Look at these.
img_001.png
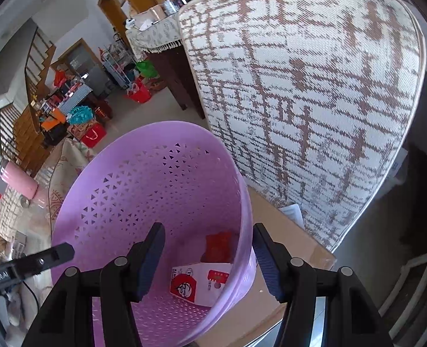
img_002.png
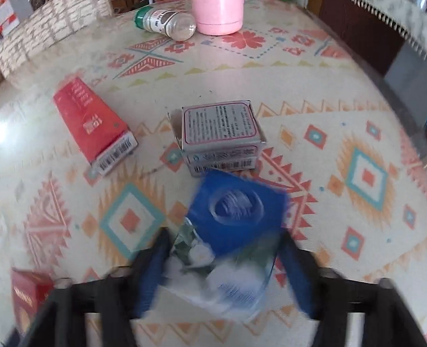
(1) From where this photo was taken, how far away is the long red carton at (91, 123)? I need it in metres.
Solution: about 0.15 m
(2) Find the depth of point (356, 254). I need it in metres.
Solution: about 0.11 m
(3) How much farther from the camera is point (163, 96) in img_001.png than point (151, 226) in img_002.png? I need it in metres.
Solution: 2.05 m
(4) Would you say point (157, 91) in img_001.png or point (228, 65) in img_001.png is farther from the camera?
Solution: point (157, 91) in img_001.png
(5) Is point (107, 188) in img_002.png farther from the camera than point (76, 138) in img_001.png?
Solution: no
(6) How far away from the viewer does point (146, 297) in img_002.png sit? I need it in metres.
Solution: about 0.07 m
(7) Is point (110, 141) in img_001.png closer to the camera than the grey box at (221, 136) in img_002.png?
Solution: no
